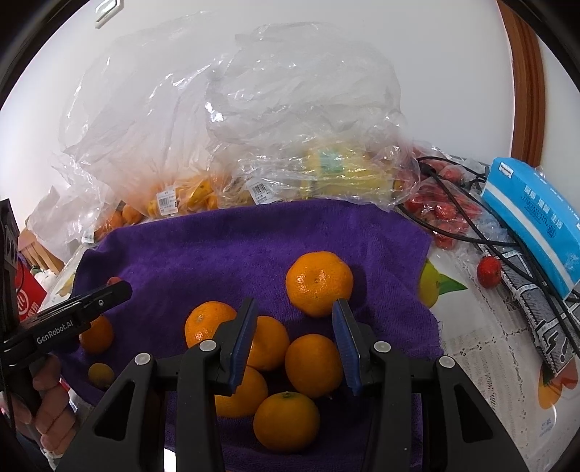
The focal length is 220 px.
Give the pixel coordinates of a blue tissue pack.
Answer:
[537, 218]

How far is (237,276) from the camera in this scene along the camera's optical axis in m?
0.193

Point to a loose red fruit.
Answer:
[488,271]

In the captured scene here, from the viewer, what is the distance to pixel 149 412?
0.142ft

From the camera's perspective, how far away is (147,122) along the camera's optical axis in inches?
6.51

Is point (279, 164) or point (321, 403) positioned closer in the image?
point (321, 403)

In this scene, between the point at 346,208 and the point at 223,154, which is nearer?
the point at 346,208

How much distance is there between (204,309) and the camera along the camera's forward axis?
5.17 inches

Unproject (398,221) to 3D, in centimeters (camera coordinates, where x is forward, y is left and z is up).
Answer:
(18.1, -9.2, 2.3)

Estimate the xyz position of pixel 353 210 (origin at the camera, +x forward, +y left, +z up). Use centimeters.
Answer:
(18.8, -5.2, 3.2)

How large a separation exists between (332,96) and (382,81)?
0.042 meters

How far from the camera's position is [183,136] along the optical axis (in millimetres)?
213

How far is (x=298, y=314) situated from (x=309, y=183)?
120 mm

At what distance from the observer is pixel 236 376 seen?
7.0 centimetres

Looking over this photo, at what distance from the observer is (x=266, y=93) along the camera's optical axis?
0.493 feet

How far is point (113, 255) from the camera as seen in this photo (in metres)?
0.225

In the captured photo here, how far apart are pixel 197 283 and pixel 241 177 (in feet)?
0.391

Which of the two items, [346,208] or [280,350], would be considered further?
[346,208]

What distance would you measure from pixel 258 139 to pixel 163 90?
111 millimetres
